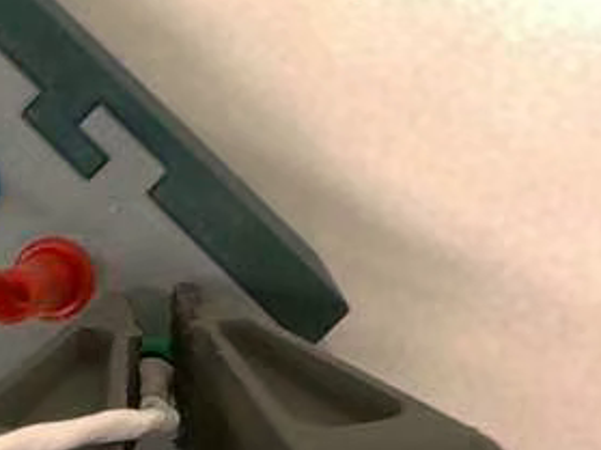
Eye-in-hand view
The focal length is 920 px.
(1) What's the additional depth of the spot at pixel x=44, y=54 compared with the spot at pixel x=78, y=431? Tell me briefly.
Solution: Approximately 0.068 m.
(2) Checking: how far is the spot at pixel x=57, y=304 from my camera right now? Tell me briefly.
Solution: Maybe 0.151 m.
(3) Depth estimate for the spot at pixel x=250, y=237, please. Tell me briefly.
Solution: 0.157 m, roughly.
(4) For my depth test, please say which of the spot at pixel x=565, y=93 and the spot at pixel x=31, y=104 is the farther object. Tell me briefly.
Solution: The spot at pixel x=565, y=93 is further away.
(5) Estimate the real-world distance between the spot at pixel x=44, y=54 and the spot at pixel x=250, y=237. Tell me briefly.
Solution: Estimated: 0.048 m.
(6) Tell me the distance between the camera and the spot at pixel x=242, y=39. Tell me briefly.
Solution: It's about 0.237 m away.
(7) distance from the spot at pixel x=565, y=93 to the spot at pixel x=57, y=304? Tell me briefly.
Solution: Straight line: 0.146 m.
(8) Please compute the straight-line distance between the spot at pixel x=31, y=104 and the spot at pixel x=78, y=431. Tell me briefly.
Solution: About 0.083 m.
